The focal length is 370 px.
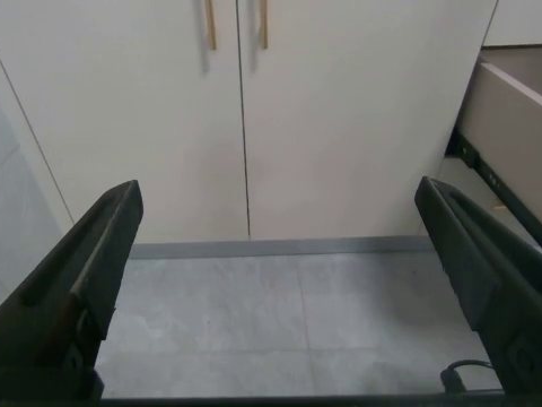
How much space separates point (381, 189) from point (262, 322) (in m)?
0.424

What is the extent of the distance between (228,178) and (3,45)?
1.511 ft

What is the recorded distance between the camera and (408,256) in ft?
3.460

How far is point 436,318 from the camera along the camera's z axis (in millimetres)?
901

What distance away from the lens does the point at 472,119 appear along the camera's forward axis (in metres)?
0.712

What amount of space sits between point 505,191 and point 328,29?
403 mm

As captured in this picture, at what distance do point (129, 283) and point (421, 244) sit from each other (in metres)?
0.822

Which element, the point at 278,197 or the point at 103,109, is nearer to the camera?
the point at 103,109

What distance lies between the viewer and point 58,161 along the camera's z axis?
2.410ft

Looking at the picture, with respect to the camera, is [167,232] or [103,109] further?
[167,232]

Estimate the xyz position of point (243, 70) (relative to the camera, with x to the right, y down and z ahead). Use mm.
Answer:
(-50, -234, 647)

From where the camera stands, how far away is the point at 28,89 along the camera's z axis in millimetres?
636

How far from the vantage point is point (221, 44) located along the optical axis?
616 mm

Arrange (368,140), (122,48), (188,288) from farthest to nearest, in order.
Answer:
(188,288) > (368,140) > (122,48)

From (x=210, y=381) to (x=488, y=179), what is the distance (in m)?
0.682

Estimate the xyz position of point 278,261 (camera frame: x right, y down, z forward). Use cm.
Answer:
(1.9, 16.5, 104.7)

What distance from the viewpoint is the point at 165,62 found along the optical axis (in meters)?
0.627

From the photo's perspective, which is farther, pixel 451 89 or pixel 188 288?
pixel 188 288

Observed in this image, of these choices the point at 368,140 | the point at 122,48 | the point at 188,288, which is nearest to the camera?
the point at 122,48

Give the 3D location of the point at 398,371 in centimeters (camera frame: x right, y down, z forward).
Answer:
(27.5, 36.4, 79.9)

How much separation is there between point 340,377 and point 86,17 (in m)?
0.832

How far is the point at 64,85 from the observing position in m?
0.637

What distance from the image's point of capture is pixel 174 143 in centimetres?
73.2
